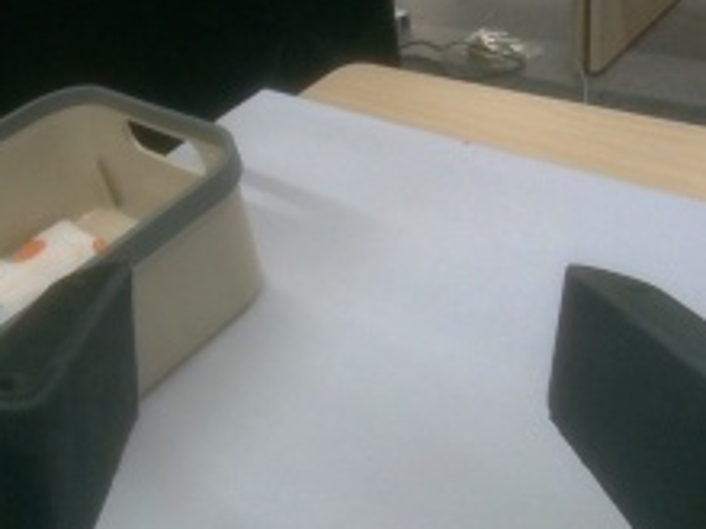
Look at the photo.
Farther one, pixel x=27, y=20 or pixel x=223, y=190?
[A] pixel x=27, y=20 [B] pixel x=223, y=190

[A]

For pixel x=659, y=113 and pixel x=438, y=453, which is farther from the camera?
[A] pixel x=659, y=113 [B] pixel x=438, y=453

[A]

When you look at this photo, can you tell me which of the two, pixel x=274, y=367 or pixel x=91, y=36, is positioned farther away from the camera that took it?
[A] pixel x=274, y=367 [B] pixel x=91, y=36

[B]

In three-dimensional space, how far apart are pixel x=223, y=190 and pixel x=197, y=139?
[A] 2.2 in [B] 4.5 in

[A]

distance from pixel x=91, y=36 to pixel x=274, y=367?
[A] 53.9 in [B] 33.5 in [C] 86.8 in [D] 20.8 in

[B]

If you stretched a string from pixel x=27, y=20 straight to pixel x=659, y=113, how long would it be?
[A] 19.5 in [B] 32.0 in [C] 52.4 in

[C]

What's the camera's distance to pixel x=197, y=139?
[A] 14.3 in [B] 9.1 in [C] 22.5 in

[A]

